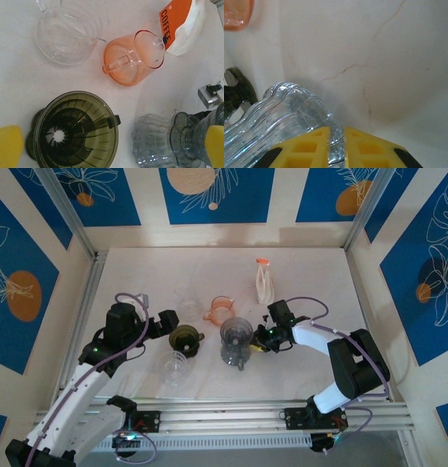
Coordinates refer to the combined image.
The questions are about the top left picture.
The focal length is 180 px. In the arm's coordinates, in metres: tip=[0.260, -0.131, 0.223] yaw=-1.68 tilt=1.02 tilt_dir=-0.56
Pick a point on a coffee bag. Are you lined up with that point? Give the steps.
Coffee bag: at (181, 20)
Spot straight below the gripper: (41, 142)
Gap right in the picture ≈ 0.288 m
Gap up in the picture ≈ 0.278 m
Picture right, in the arm's axes = (cos(yaw), sin(yaw)) = (cos(-1.68), sin(-1.68)) = (-0.109, -0.994)
Picture up, in the arm's axes = (-sin(yaw), cos(yaw)) = (0.994, -0.109)
Move = gap right × picture right + gap up × picture up = 0.288 × (-0.109, -0.994) + 0.278 × (0.994, -0.109) = (0.245, -0.317) m
Target = tip + move = (0.260, -0.131) + (0.245, -0.317) = (0.505, -0.448) m
Distance to move = √(0.245² + (-0.317)²) = 0.401 m
Lined up (within 0.02 m)? 0.401 ≥ 0.02, so no
